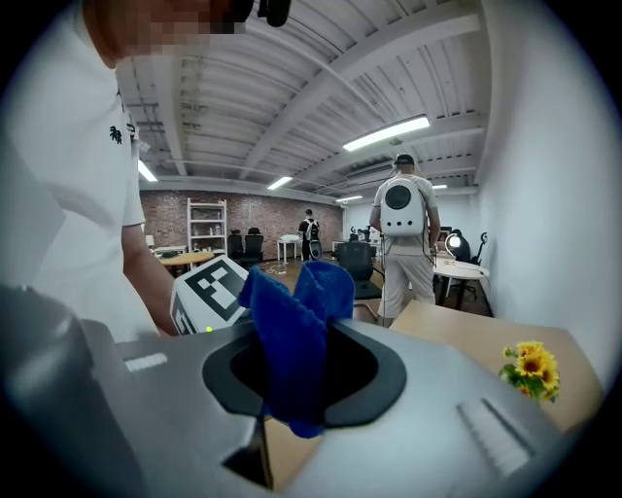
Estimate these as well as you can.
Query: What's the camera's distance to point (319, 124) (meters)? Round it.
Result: Approximately 2.0 m
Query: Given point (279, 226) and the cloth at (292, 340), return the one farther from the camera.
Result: Point (279, 226)
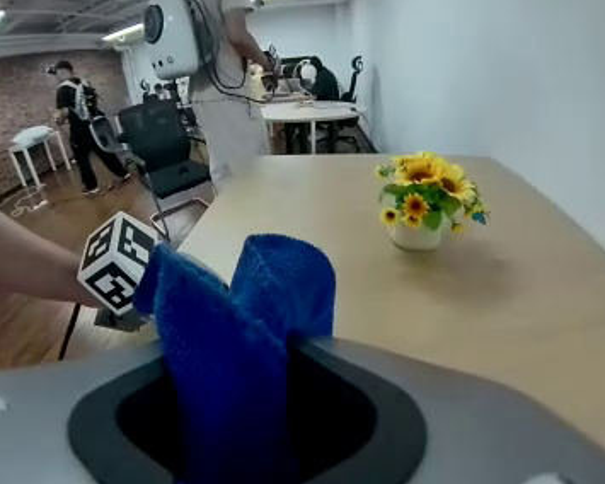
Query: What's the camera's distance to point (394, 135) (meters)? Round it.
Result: Approximately 2.1 m
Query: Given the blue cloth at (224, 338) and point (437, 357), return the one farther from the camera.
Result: Point (437, 357)
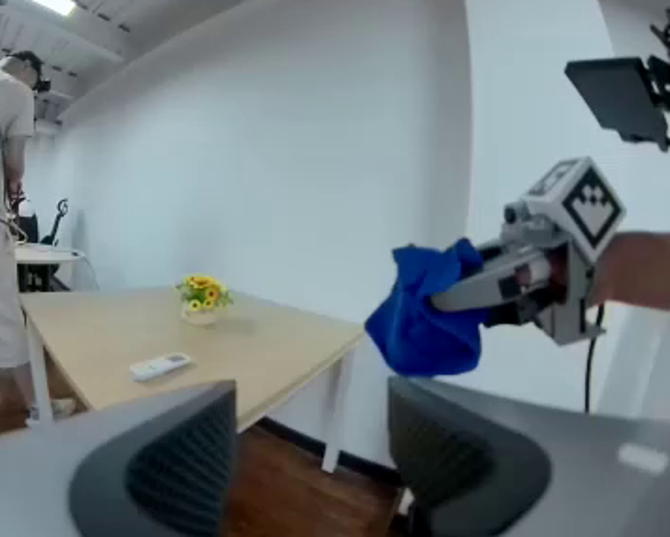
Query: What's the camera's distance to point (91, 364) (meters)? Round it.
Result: Approximately 0.5 m
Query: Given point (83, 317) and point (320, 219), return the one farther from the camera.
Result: Point (320, 219)
